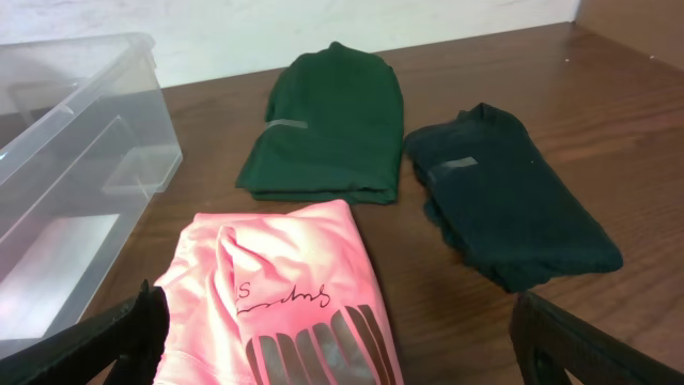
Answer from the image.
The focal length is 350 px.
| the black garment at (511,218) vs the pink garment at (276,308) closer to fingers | the pink garment |
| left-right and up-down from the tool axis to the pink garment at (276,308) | left by 0.038 m, down by 0.078 m |
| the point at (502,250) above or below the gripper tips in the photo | above |
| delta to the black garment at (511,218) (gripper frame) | right by 0.120 m, down by 0.047 m, forward by 0.142 m |
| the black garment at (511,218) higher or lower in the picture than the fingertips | higher |
